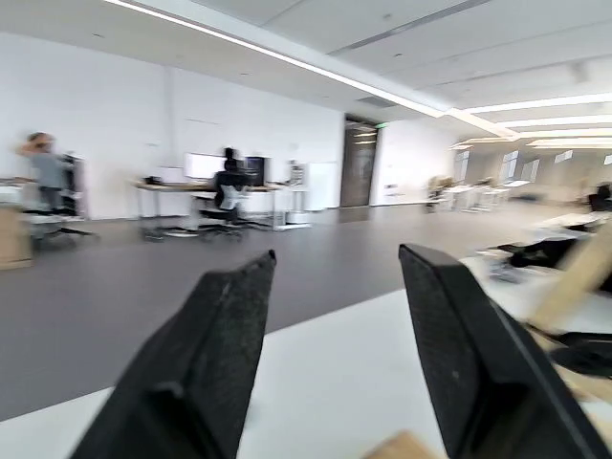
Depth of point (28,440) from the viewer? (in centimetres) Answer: Around 30.9 centimetres.
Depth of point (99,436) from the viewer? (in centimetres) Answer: Around 4.4 centimetres.
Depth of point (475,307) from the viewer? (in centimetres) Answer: Around 6.2 centimetres.
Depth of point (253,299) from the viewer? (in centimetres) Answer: Around 8.0 centimetres.
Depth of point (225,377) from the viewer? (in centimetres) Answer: Around 6.4 centimetres.
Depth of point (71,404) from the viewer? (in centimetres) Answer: Around 36.1 centimetres.
